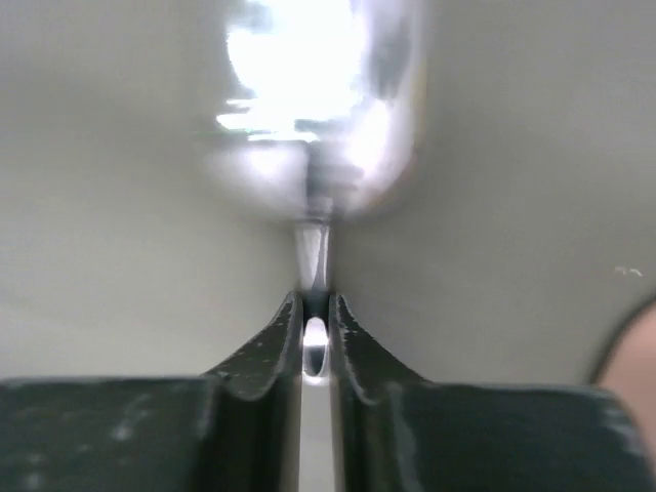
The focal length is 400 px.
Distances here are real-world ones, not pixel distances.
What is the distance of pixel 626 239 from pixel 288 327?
118 mm

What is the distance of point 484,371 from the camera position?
161mm

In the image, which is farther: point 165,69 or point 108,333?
point 108,333

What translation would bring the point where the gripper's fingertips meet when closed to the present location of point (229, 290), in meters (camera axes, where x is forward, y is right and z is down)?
(0.003, -0.034, -0.005)

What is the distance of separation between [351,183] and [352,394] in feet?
0.248

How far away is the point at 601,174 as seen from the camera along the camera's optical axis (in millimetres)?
126

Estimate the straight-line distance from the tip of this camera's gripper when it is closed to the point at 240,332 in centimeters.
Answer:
3.5

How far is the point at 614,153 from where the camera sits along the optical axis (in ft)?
0.404

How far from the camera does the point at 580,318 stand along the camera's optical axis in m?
0.148

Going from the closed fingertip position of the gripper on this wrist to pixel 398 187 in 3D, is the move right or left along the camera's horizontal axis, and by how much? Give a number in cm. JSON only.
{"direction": "right", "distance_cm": 2.6}

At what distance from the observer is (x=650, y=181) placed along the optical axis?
4.97 inches

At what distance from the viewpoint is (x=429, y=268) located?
0.143 m

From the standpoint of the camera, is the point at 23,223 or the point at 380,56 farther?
the point at 23,223

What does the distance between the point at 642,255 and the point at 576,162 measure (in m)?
0.044

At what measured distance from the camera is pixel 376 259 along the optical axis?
142 mm

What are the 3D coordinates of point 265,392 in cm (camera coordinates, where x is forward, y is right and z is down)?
(6.4, -1.0, 2.3)

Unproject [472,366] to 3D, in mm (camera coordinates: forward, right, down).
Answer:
(161, 58, 47)

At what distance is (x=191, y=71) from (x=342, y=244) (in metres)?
0.071

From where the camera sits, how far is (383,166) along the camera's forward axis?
0.403 feet

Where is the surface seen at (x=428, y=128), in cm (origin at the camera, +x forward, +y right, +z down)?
(11.8, 3.0, -3.6)

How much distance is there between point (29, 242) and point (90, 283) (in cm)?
2.6

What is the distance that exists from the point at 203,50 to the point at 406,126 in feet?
0.205

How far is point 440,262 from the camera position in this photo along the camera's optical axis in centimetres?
14.2

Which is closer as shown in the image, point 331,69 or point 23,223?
point 331,69

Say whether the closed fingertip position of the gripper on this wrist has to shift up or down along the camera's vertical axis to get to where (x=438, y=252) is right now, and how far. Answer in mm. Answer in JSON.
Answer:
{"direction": "up", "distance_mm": 19}
